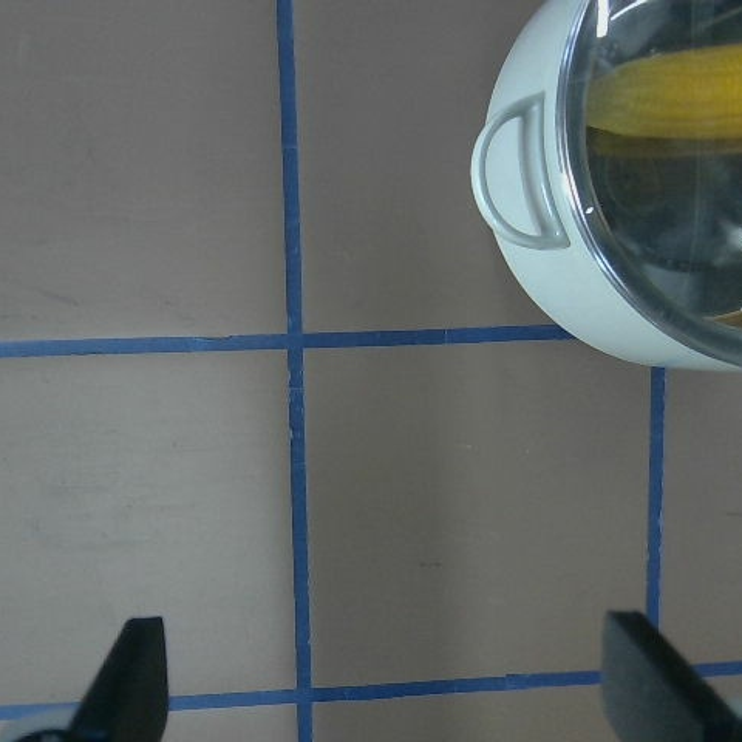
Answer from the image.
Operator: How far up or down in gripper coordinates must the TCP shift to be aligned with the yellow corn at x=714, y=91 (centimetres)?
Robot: up by 18.0 centimetres
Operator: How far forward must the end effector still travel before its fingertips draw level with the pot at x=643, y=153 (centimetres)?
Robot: 26.5 centimetres
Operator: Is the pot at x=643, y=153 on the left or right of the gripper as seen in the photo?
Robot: right
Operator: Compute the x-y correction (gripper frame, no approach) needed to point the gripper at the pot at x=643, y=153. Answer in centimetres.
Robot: right by 17.1 centimetres; up by 15.6 centimetres
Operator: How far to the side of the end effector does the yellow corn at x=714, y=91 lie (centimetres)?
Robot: right by 19.0 centimetres
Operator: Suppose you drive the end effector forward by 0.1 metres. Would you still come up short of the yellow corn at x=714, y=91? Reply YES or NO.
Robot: YES
